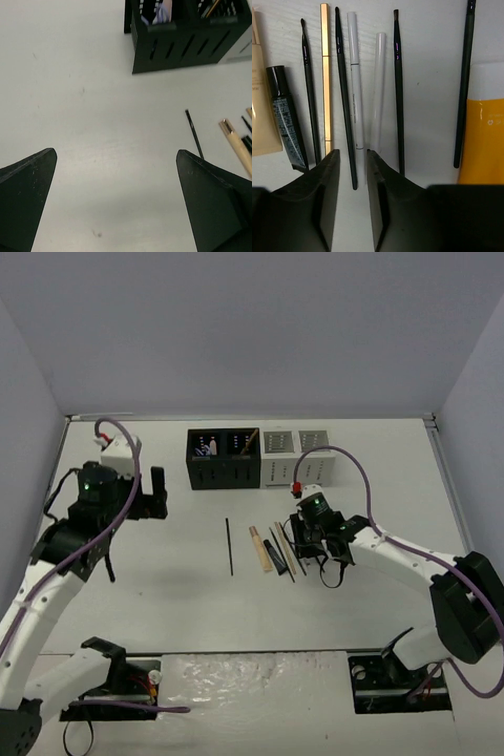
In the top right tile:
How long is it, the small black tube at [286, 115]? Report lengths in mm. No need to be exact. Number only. 96
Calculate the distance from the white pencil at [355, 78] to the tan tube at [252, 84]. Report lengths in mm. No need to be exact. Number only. 86
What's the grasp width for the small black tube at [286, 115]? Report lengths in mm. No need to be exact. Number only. 18
